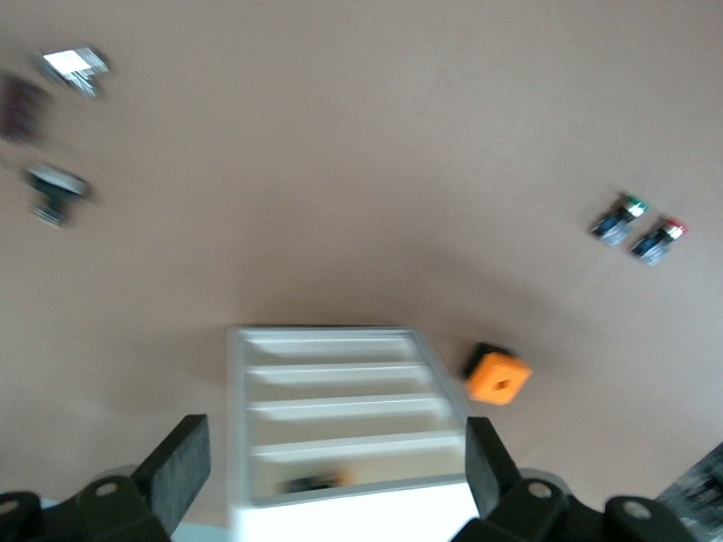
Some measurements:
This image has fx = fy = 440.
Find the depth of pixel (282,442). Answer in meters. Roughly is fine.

0.50 m.

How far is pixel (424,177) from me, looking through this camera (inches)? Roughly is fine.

24 in.

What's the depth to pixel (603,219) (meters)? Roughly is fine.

0.70 m.

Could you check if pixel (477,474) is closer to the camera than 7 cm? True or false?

False.

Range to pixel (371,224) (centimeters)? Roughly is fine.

62 cm.

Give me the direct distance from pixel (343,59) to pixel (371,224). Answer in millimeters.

213 mm.

